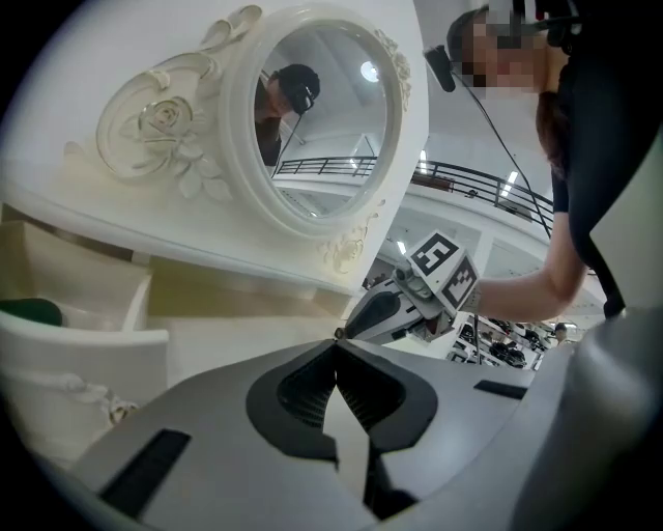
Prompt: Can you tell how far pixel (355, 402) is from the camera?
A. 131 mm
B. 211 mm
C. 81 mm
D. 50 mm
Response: C

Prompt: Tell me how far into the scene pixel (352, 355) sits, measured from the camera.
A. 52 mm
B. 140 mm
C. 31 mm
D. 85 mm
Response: D

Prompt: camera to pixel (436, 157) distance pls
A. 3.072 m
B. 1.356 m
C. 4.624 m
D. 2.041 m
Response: A

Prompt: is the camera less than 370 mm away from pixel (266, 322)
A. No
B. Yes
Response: B

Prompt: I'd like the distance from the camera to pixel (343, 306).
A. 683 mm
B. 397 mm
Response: B

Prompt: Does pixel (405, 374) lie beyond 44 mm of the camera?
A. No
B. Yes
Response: B

